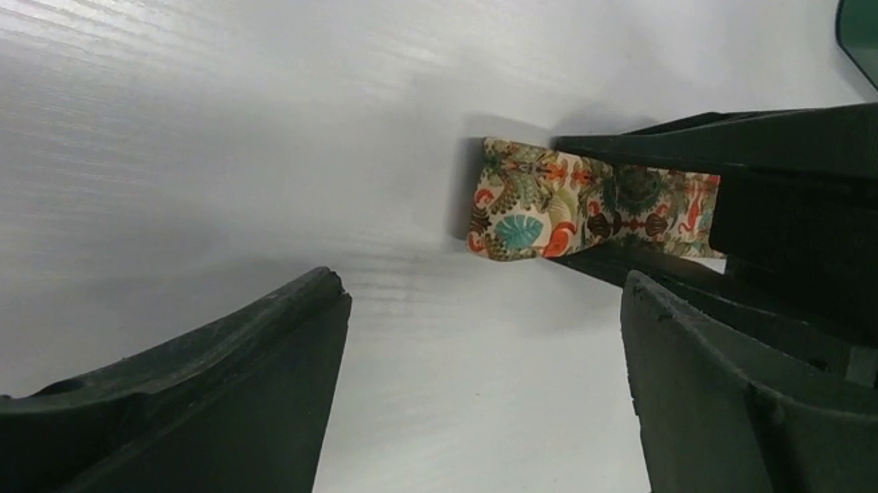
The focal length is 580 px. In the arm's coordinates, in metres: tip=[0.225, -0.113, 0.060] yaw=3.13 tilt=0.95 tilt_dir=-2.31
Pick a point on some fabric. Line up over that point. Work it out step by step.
Fabric: at (560, 202)
Spot straight below the gripper: (373, 237)
Error right in the image ≈ 0.056 m
Error up in the image ≈ 0.009 m
Image right, in the arm's axes = (cos(yaw), sin(yaw)) = (cos(3.13), sin(3.13)) = (-1.000, 0.012)
Image up, in the arm's axes = (-sin(yaw), cos(yaw)) = (-0.012, -1.000)
Move = error right × image right + error up × image up = 0.056 × (-1.000, 0.012) + 0.009 × (-0.012, -1.000) = (-0.056, -0.008) m
New position = tip + move = (0.225, -0.113) + (-0.056, -0.008) = (0.169, -0.121) m
Distance to move = √((-0.056)² + (-0.008)²) = 0.057 m
Lined up before moving (within 0.02 m)? 0.057 ≥ 0.02, so no
